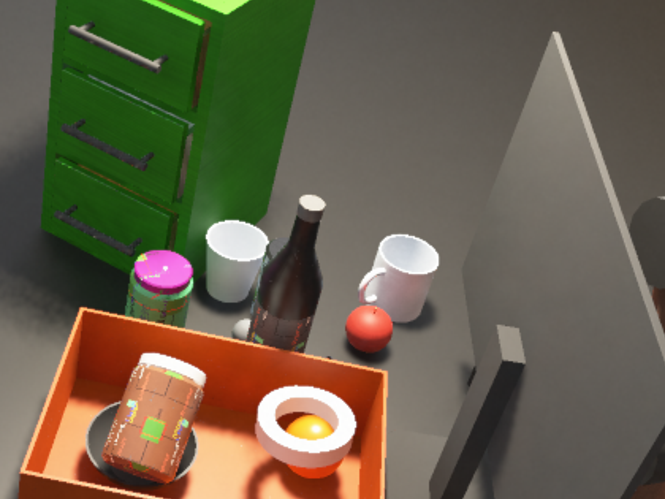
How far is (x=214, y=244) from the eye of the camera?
5.081ft

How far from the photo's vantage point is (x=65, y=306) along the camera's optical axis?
1.469 metres

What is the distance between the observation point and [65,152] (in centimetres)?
148.7

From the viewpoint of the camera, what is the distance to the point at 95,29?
1341mm

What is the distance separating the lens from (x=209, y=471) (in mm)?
1303

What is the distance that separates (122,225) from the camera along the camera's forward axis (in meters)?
1.489

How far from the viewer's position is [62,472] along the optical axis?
1.251 m

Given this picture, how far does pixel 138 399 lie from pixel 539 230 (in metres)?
0.475

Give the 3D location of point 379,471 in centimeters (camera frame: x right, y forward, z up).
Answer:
(5.1, 122.1, -24.7)

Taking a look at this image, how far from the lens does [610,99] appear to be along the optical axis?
230.3 centimetres

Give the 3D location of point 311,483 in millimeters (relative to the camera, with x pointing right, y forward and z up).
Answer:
(-26, 1324, -284)

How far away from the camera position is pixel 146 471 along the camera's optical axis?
3.857 ft

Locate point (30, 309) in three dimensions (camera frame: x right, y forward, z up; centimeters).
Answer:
(-40.7, 144.9, -8.1)
